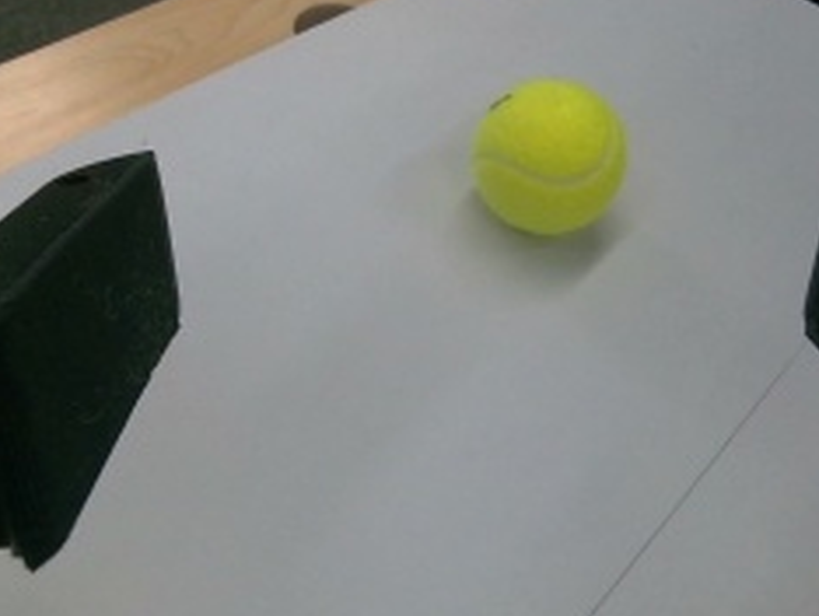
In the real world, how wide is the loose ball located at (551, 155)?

6.1 cm

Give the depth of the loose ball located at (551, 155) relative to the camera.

29.8 cm

